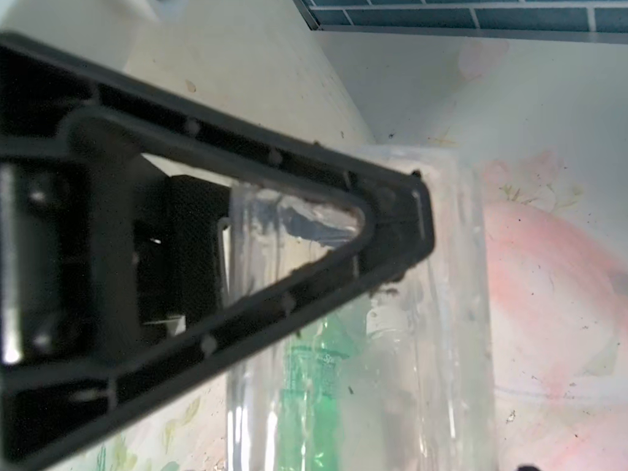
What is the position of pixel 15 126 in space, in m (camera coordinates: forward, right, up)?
(0.072, -0.047, 0.016)

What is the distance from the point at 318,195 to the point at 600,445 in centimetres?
24.0

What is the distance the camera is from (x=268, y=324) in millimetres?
75

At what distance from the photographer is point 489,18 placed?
43.3 cm

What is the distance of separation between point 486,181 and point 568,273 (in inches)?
3.96

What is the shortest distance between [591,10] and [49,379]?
45.2 centimetres

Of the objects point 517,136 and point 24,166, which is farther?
point 517,136

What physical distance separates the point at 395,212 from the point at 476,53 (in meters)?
0.398

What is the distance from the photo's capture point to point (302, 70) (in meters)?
0.315

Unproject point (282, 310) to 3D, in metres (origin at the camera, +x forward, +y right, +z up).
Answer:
(0.077, -0.005, -0.013)

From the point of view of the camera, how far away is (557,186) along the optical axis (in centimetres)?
29.9

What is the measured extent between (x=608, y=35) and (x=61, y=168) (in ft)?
1.411

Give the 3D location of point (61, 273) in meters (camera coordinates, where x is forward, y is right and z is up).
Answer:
(0.072, -0.041, -0.006)

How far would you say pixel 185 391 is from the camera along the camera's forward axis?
0.069 metres

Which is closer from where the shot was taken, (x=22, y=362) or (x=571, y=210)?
(x=22, y=362)

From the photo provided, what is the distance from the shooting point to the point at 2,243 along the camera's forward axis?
6.6 cm

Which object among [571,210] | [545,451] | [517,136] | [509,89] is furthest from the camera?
[509,89]

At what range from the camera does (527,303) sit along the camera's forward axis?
274 millimetres

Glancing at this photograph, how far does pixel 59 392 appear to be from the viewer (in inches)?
2.61

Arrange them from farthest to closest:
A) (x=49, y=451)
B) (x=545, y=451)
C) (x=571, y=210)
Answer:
(x=571, y=210) > (x=545, y=451) > (x=49, y=451)

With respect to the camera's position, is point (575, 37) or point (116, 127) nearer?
point (116, 127)

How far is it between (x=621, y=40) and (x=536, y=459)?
1.031 feet

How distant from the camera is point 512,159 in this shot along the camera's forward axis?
333mm
